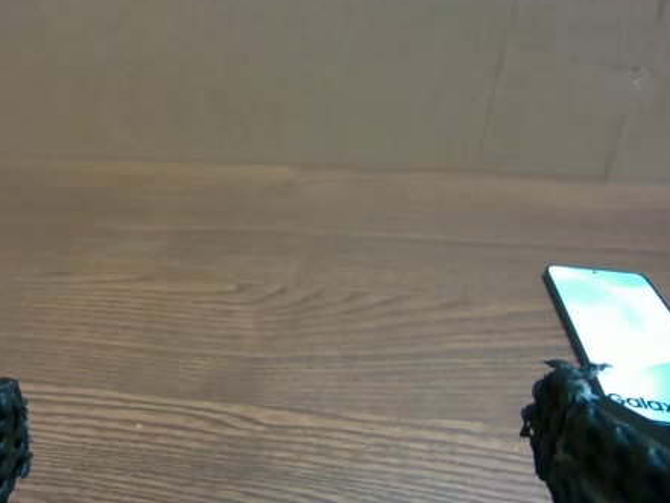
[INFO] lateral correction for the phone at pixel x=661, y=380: Right: 24.5 centimetres
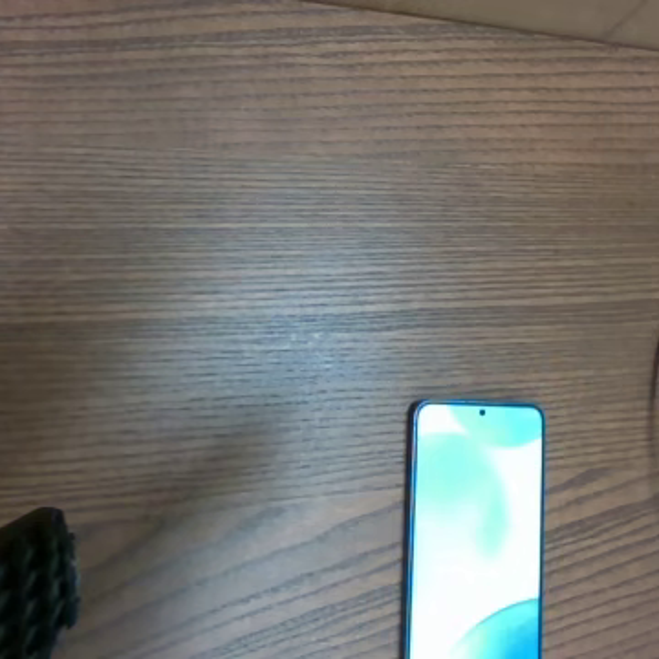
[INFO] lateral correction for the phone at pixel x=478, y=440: Right: 6.1 centimetres
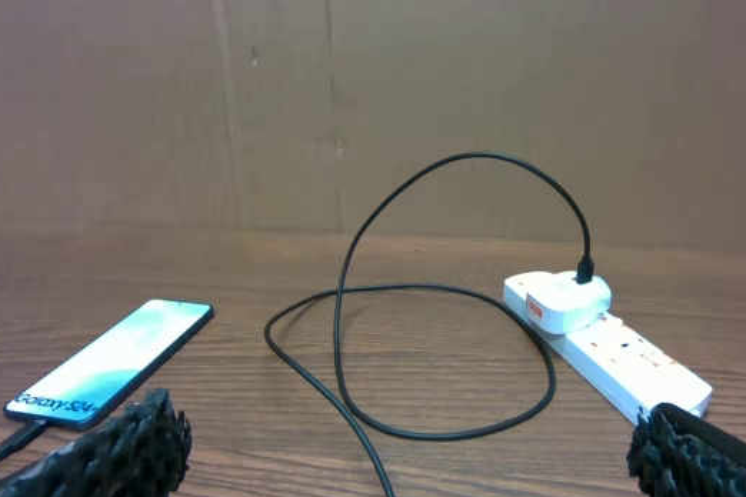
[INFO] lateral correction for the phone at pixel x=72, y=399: Left: 26.4 centimetres
